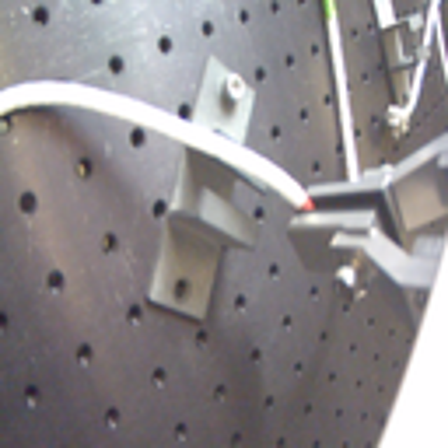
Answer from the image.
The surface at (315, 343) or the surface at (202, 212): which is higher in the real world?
surface at (202, 212)
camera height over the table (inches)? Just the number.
5.5
